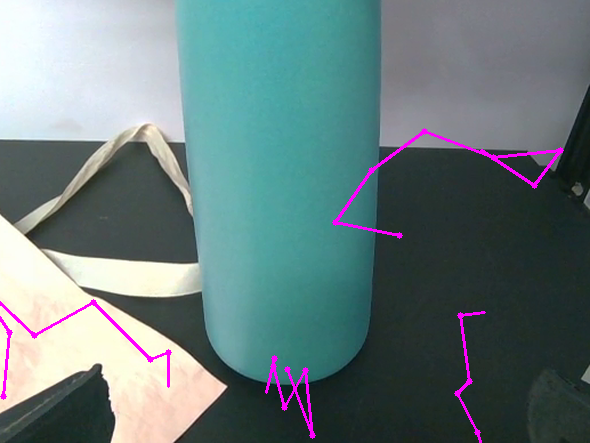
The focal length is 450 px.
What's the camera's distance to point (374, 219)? around 21.2 centimetres
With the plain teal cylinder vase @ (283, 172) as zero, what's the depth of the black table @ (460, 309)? around 11.9 centimetres
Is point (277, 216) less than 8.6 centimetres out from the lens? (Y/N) N
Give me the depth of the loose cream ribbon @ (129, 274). around 30.7 centimetres
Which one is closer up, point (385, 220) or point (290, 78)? point (290, 78)
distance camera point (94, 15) around 43.4 centimetres
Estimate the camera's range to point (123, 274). around 30.8 centimetres
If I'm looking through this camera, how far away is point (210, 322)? around 24.5 centimetres
